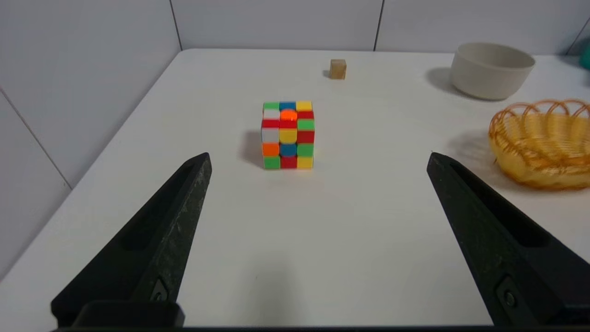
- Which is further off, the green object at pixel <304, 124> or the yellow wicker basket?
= yellow wicker basket
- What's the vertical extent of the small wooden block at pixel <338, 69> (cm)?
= 2.7
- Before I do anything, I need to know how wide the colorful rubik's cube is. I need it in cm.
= 5.4
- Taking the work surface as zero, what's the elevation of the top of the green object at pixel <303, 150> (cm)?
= 3.4
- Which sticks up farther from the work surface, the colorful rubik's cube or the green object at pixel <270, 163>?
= colorful rubik's cube
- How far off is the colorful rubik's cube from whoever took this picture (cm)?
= 30.3
